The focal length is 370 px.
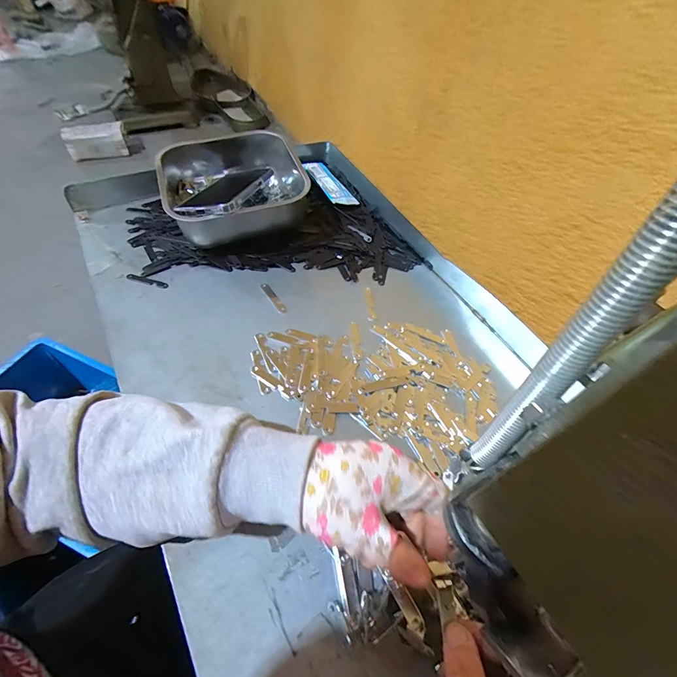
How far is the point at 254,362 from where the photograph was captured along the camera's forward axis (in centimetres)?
39.0

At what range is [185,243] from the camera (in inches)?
19.40

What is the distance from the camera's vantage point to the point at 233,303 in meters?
0.44

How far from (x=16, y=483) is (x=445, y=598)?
11.21 inches

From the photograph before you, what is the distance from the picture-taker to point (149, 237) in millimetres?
494

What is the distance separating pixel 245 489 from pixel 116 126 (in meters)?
2.27

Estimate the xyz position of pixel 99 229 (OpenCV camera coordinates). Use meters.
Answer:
(-0.321, -0.146, 0.499)

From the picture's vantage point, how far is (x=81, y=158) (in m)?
2.02

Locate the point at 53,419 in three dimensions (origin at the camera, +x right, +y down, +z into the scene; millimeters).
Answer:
(-198, 56, 259)

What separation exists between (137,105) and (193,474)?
250.9cm

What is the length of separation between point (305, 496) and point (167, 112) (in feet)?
8.62

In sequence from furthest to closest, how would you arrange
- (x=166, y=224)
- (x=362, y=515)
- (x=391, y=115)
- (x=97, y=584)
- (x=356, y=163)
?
(x=356, y=163)
(x=391, y=115)
(x=166, y=224)
(x=97, y=584)
(x=362, y=515)

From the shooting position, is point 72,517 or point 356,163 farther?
point 356,163

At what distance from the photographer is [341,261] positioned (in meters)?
0.49

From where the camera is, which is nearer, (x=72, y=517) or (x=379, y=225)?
(x=72, y=517)

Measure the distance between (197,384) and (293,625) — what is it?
0.704ft

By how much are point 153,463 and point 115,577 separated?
0.29 metres

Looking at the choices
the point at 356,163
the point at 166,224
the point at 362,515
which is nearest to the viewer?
the point at 362,515

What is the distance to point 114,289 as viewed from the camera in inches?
17.20

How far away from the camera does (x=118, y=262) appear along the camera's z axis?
1.512 feet

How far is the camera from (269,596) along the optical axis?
0.27m

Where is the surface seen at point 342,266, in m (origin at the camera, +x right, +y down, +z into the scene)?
(0.006, -0.094, 0.490)

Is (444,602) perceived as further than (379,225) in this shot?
No
